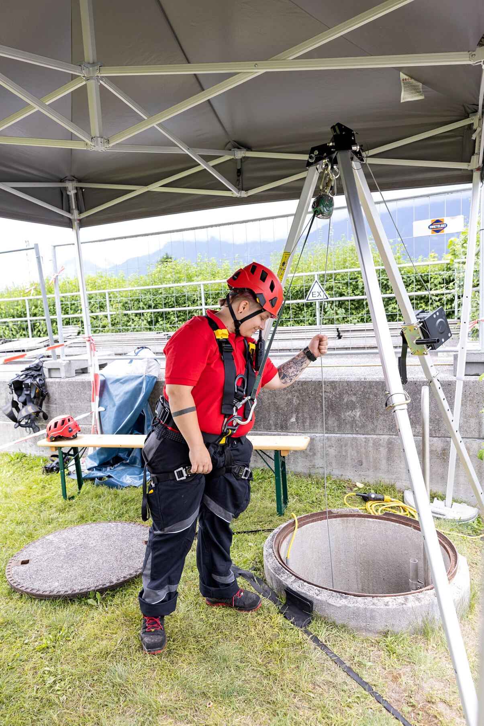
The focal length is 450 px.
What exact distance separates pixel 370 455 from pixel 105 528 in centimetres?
255

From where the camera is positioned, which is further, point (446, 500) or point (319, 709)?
point (446, 500)

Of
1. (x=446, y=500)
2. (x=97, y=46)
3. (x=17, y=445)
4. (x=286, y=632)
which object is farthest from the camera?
(x=17, y=445)

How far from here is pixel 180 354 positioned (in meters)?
2.12

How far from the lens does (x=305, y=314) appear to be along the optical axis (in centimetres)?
632

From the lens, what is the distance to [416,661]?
2.23 meters

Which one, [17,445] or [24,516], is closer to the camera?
[24,516]

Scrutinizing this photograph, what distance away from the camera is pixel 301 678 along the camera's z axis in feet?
7.11

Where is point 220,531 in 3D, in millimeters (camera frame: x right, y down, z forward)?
(-121, 960, 2566)

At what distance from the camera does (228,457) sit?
235 cm

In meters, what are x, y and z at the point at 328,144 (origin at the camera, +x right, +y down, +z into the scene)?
(0.40, -1.00, 2.07)

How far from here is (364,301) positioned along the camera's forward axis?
576cm

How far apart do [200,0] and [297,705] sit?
367 cm

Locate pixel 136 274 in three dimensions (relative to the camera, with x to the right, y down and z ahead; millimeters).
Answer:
(-1839, -1538, 7852)

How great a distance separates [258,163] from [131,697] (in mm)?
3993

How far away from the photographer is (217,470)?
2373mm

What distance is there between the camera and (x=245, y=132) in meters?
3.85

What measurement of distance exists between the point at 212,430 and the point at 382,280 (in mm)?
4428

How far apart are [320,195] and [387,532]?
89.8 inches

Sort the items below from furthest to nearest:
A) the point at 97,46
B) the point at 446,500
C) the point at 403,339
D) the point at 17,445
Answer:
the point at 17,445 > the point at 446,500 > the point at 97,46 > the point at 403,339

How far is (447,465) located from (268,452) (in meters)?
1.86

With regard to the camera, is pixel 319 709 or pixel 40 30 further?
pixel 40 30

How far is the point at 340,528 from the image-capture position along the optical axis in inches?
126
